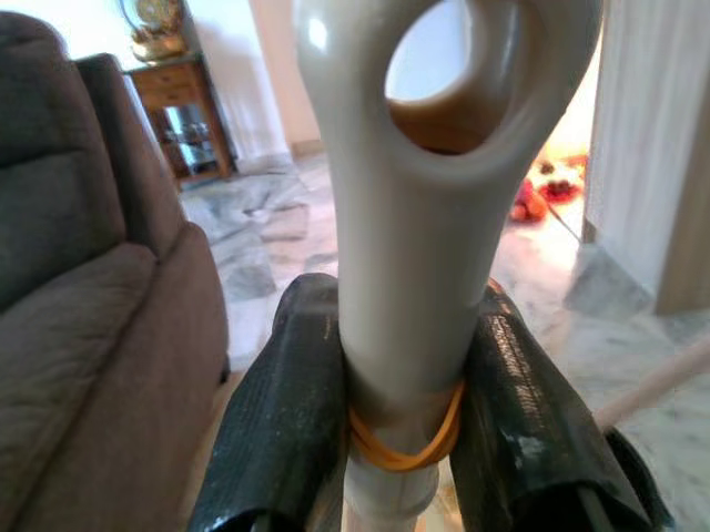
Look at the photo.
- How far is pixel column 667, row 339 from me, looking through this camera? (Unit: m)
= 1.117
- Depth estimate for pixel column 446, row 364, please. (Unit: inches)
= 2.6
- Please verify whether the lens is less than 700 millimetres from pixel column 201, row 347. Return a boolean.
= false
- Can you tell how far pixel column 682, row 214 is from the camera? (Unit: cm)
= 102.9
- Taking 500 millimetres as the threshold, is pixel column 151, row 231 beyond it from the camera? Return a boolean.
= true
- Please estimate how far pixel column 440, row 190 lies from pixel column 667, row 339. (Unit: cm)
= 130.1
